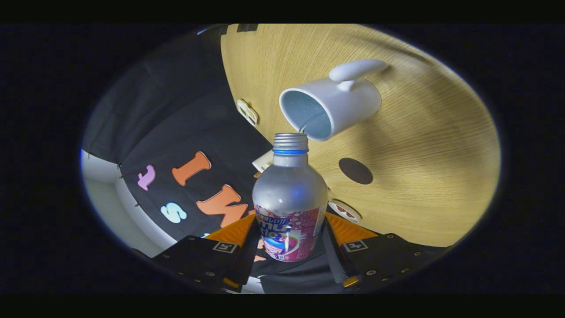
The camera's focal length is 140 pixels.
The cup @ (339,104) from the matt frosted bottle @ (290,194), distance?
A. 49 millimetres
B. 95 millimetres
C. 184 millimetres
B.
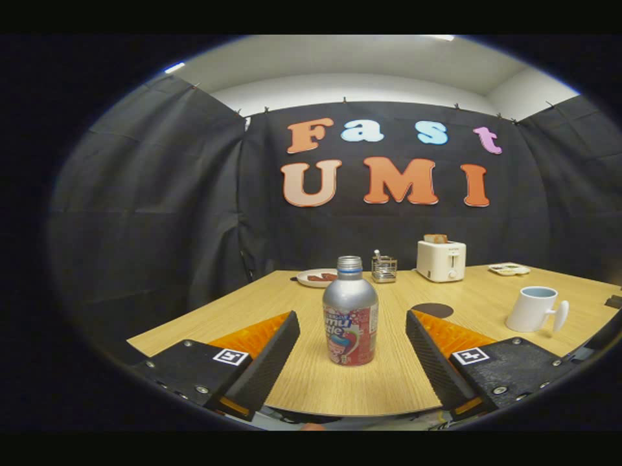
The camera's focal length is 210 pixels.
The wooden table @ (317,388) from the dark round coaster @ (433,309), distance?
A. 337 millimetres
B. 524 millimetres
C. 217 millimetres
A.
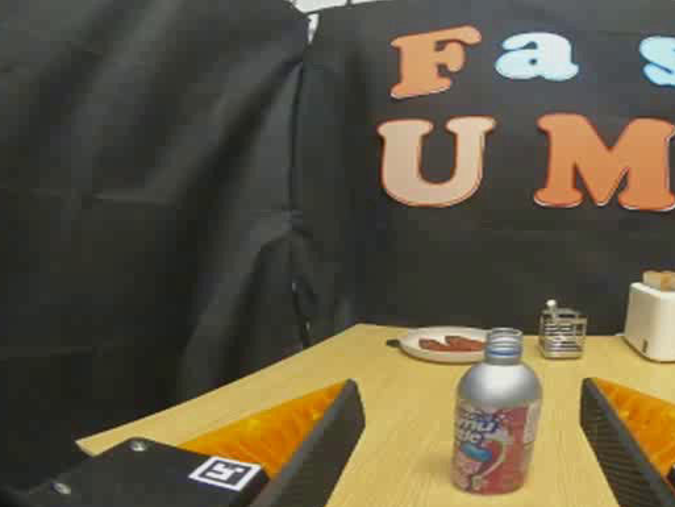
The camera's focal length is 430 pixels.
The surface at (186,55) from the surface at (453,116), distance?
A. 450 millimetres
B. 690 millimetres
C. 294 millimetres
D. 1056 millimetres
B.
